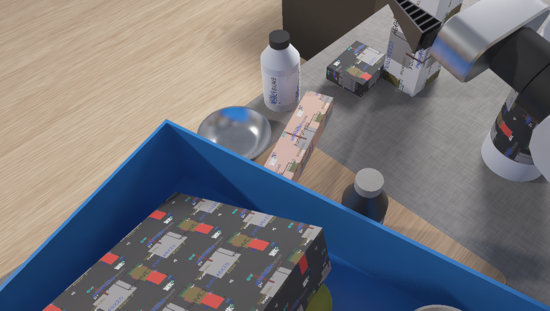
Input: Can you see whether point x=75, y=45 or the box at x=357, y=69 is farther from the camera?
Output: point x=75, y=45
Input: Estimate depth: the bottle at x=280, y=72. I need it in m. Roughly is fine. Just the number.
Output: 0.67
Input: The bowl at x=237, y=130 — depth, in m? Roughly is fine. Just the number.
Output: 0.71
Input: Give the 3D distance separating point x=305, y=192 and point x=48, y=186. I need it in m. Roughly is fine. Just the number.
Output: 1.36
